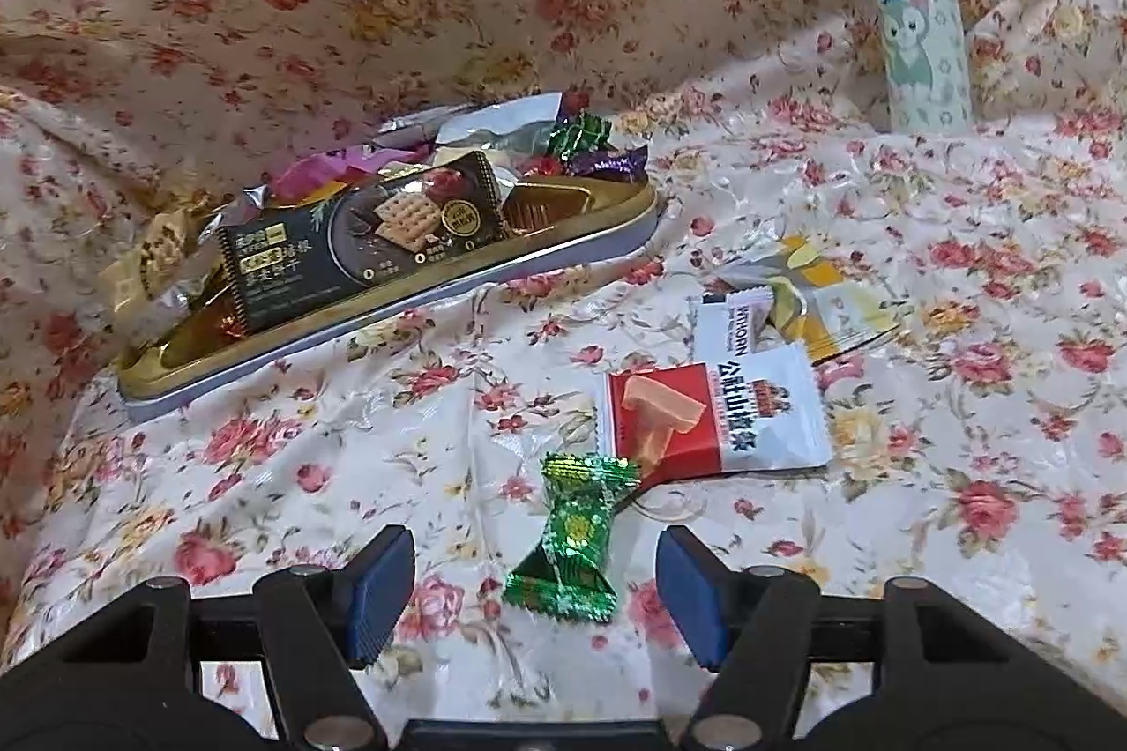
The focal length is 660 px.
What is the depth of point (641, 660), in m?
0.173
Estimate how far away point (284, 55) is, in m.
0.374
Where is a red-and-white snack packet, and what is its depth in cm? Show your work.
Pixel: (742, 413)
Edges: (599, 440), (822, 401)
Size in the image = sqrt((822 - 599)^2 + (440 - 401)^2) = 226 px
Real size: about 7.9 cm
Distance = focal length * real size / size in the image = 660 * 7.9 / 226 = 23.1 cm
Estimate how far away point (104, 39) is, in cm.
31.0
